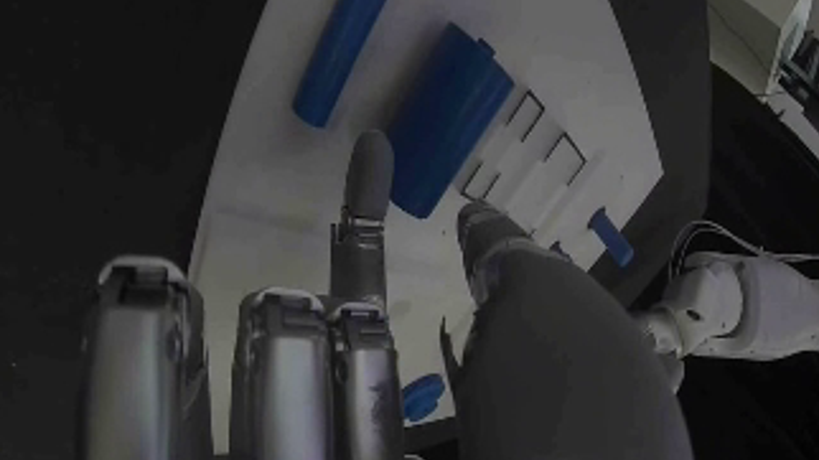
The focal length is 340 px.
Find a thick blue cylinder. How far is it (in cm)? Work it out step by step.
Location: (461, 87)
Edge pixels: (405, 104), (476, 144)
Size in the image = √((476 - 405)² + (144 - 104)²) = 81 px
True size ≈ 3.1 cm
Depth = focal length · true size / size in the image = 340 · 3.1 / 81 = 13.0 cm
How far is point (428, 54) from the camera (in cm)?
13.3
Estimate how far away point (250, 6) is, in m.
0.096
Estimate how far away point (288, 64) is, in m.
0.112
